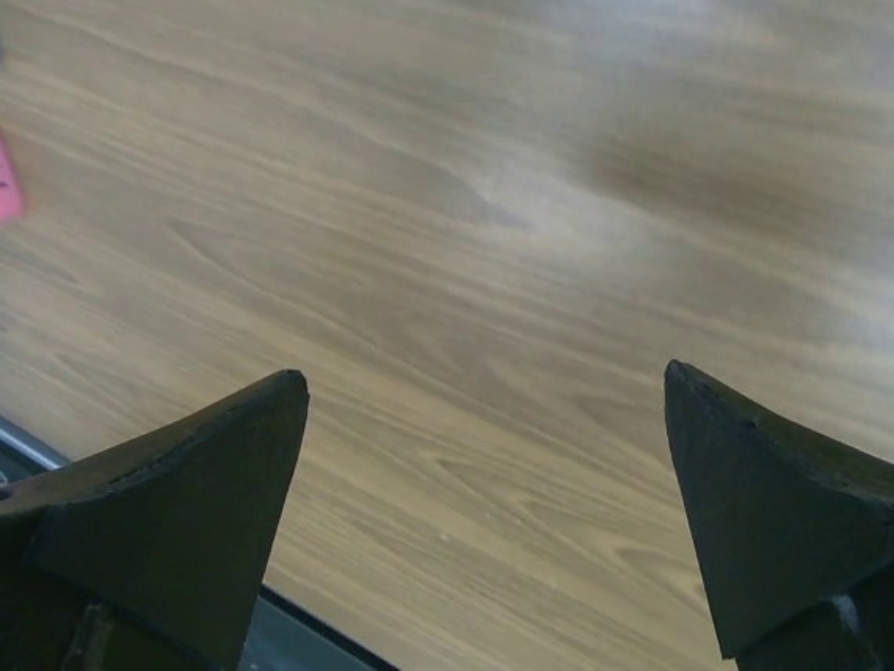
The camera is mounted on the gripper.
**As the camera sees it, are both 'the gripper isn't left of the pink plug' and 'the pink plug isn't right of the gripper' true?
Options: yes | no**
yes

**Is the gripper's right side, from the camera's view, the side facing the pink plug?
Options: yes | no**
no

